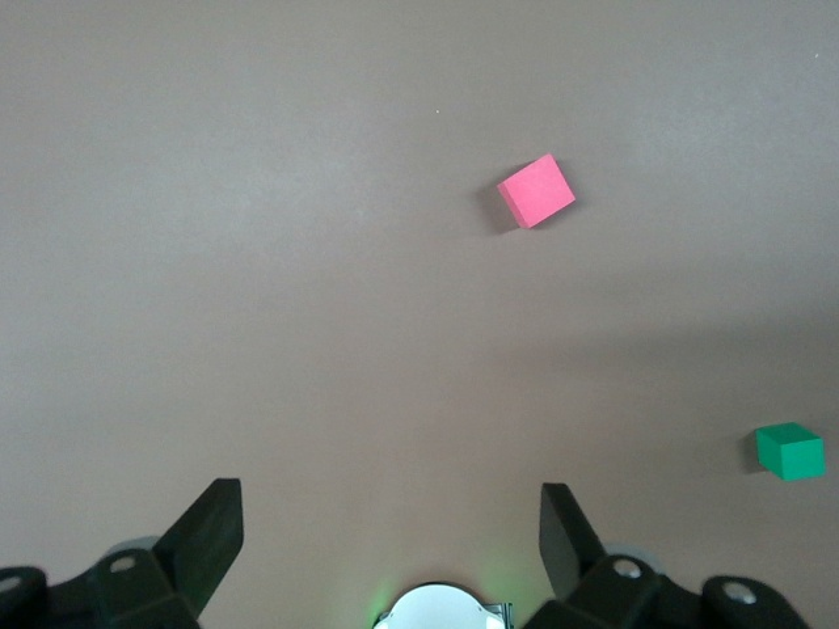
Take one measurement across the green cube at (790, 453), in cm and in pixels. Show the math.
Real size ≈ 7.2 cm
Edges: (788, 423), (793, 480)
Size in pixels = √((793 − 788)² + (480 − 423)²) = 57 px
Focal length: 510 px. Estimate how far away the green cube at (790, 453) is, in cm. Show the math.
Depth = focal length × real size ÷ size in pixels = 510 × 7.2 ÷ 57 = 64.4 cm
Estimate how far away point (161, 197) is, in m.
0.638
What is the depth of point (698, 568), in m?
0.705
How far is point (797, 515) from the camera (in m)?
0.684
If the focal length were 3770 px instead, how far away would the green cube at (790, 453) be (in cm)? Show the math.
Depth = focal length × real size ÷ size in pixels = 3770 × 7.2 ÷ 57 = 476.2 cm
